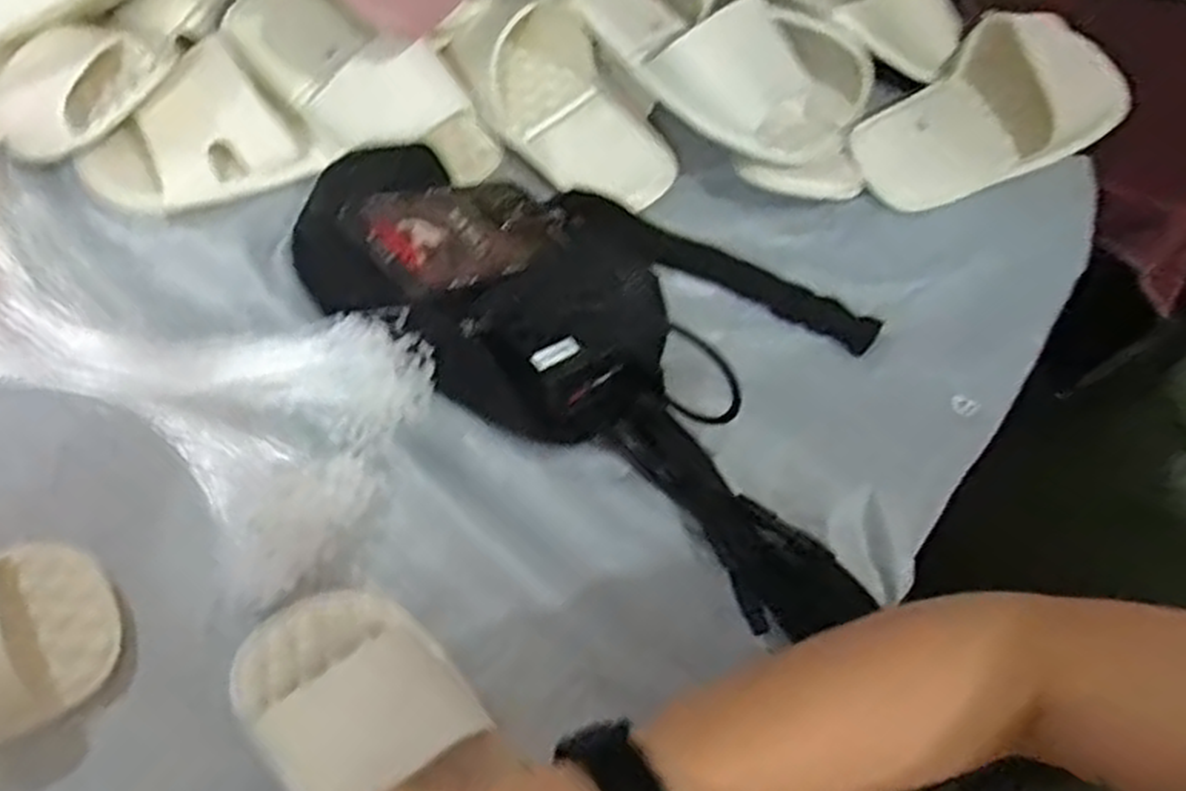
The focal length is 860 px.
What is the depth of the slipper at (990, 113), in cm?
60.1
